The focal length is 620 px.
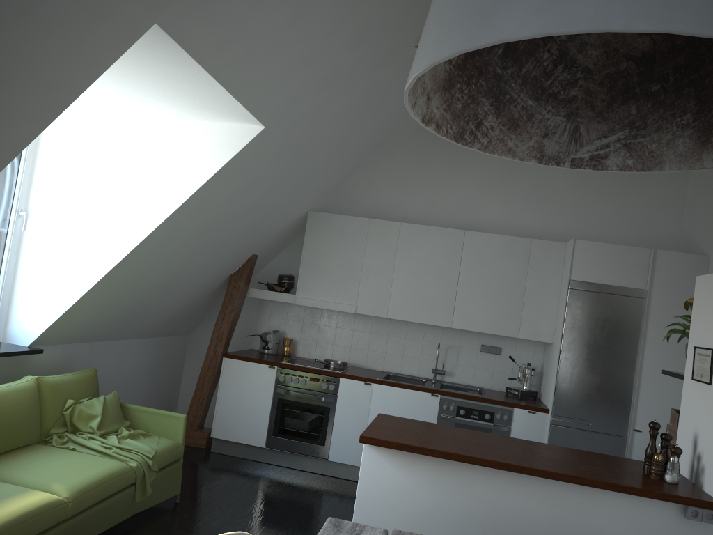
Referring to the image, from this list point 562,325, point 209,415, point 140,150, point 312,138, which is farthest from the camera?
point 209,415

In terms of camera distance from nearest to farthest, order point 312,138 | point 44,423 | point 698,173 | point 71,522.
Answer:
point 71,522 < point 44,423 < point 312,138 < point 698,173

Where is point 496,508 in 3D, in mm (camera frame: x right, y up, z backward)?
(679, -1170, -3002)

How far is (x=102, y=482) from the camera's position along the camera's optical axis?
3.32 meters

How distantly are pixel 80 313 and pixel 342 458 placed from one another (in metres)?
2.53

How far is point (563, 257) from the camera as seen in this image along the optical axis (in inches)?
217

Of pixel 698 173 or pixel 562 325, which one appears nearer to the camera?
pixel 562 325

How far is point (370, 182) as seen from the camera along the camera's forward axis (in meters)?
6.33

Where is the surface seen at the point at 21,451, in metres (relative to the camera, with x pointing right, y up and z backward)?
(-1.91, -1.04, -3.51)

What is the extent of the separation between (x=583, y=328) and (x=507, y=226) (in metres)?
1.36

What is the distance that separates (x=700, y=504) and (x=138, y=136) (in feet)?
12.5

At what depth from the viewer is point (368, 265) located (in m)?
5.80

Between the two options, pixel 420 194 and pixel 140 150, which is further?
pixel 420 194

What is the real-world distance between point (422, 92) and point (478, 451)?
2.37 metres

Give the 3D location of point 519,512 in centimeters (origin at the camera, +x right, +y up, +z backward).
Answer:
(79, -118, -298)

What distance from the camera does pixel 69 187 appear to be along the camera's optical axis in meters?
4.15

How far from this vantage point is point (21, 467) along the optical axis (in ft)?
10.7

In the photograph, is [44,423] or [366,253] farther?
[366,253]

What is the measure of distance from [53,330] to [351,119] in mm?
2653

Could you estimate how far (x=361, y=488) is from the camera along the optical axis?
3118mm

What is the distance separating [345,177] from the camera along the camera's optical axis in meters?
5.90

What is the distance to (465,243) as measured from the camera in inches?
223

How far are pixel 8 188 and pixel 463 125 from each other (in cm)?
1159
